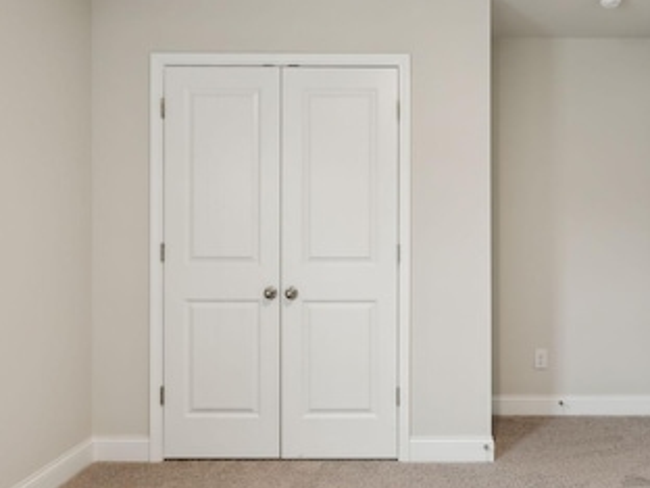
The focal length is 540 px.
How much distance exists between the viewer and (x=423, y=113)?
2.77 metres

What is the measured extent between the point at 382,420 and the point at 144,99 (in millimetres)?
2071

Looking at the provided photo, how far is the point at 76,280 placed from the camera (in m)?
2.96

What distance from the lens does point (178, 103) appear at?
300 cm

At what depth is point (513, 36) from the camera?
3342 millimetres

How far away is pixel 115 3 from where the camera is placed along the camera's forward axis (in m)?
3.05

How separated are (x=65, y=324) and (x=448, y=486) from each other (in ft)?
6.49

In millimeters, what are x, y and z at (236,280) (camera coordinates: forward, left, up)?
(2968, 423, -187)

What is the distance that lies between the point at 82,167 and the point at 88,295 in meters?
0.65

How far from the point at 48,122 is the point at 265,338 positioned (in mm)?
1424

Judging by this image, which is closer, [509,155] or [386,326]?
[386,326]

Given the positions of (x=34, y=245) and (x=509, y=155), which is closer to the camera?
(x=34, y=245)

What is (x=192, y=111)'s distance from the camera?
2989 millimetres

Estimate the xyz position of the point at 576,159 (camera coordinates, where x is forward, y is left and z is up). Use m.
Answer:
(3.32, -1.66, 0.56)

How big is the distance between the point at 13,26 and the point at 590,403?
3.64m

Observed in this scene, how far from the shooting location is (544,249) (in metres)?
3.36

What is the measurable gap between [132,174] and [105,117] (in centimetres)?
32

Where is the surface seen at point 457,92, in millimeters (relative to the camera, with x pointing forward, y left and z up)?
(2735, -704, 787)

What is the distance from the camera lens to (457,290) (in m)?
2.76

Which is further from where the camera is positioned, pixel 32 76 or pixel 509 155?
pixel 509 155

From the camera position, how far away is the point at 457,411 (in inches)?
109
